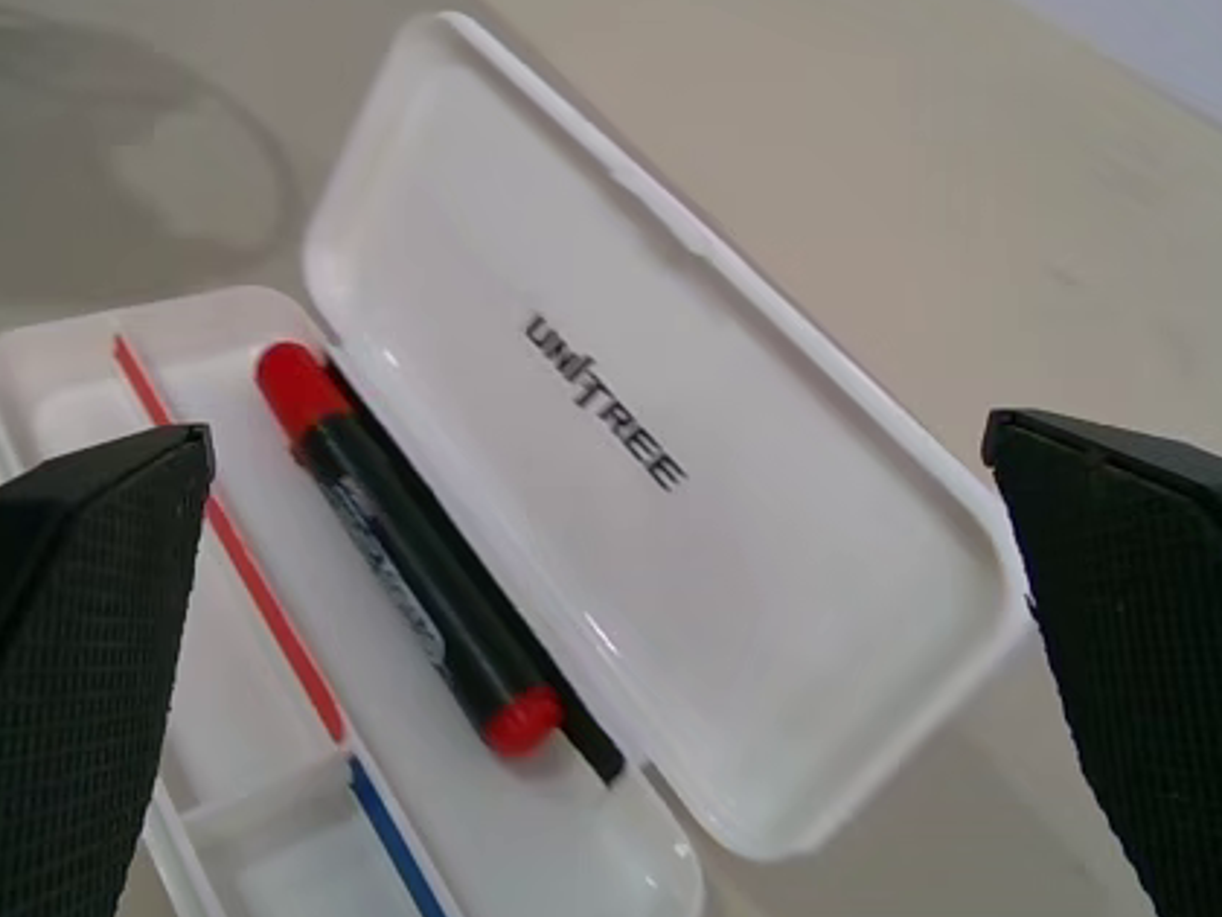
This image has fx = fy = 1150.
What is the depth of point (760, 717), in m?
0.236
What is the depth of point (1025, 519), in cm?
9.7
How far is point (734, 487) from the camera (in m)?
0.235
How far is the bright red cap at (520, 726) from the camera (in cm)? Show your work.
True size ~ 1.7 cm
Opposite edges: (493, 750), (555, 697)
Size in pixels = sqrt((555 - 493)**2 + (750 - 697)**2) = 82 px
Depth = focal length * true size / size in pixels = 1150 * 1.7 / 82 = 23.8 cm
